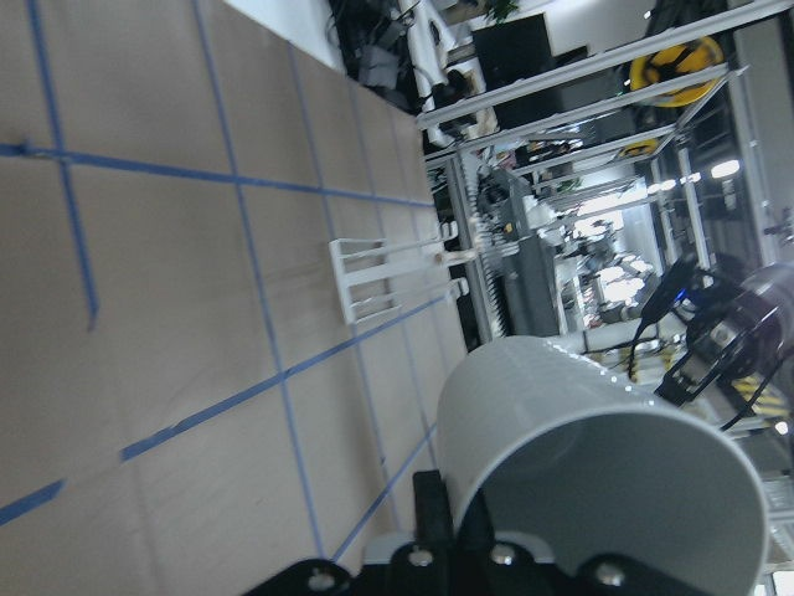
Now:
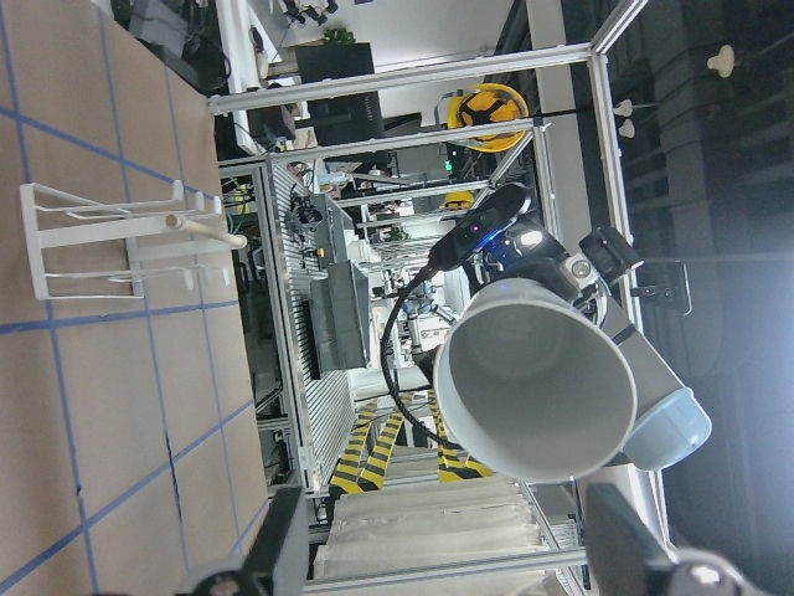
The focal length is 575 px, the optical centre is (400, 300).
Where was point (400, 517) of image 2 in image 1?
hidden
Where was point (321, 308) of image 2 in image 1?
[514, 282]
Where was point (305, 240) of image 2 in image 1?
[493, 217]
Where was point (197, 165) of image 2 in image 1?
[414, 178]
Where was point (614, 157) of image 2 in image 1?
out of view
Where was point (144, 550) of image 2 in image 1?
hidden
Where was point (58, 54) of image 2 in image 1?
[332, 129]
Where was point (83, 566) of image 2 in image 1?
[391, 514]
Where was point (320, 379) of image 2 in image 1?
hidden
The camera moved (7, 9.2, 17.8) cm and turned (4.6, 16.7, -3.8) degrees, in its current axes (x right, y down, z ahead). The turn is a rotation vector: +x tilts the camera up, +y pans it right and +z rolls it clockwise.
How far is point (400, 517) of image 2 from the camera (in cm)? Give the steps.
Same point in image 1: hidden, so can't triangulate
Estimated depth ≈ 211.5 cm
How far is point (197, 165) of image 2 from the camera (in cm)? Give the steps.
Same point in image 1: (414, 178)
Lens distortion: small
With the camera's turn undone = (414, 178) rotated by (-4.6, -16.7, 3.8) degrees = (251, 218)
Parallax in x = 251 − 197 = 54 px
Pixels from centre = 251 − 400 = -149 px
Depth = (focal length × move right − pixels from centre × move ahead) ÷ parallax = (575 × 7 − (-149) × 17.8) ÷ 54 = (4025 − (-2652.2)) ÷ 54 = 6677.2 ÷ 54 = 123.7 cm
